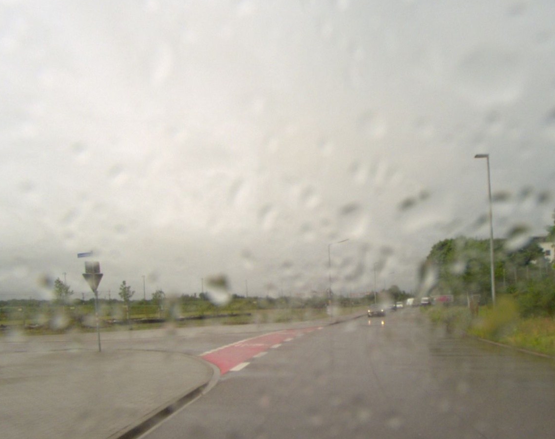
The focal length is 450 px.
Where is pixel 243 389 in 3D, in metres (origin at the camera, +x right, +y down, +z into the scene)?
(-0.68, 3.45, 8.72)

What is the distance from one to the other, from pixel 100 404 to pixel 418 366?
7733 mm

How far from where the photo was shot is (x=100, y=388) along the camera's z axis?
29.8ft

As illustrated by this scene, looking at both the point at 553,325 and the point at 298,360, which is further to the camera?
the point at 553,325

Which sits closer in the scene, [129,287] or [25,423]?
[25,423]

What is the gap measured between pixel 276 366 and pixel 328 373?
2.05 m

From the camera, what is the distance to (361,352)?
48.0 ft

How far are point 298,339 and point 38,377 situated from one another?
11.9 m

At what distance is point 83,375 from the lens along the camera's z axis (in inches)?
438

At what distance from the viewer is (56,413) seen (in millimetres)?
6856

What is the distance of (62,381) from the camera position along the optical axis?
1005 centimetres

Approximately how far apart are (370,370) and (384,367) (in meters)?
0.49

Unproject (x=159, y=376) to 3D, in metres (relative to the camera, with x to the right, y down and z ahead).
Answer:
(-2.86, 3.81, 10.62)

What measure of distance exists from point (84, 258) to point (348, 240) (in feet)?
121

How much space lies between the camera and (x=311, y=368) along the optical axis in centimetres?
1126

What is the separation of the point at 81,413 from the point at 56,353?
13.7 metres

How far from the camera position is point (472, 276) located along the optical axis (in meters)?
48.4

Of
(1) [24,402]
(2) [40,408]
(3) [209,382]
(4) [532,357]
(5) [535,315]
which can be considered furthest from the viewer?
(5) [535,315]

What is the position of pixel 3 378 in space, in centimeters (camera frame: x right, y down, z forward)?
(-664, 390, 1097)

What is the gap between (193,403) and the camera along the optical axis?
7.54 m

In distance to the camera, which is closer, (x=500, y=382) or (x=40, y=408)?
(x=40, y=408)

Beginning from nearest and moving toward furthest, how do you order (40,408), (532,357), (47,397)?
(40,408), (47,397), (532,357)

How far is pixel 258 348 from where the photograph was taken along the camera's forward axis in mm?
17047
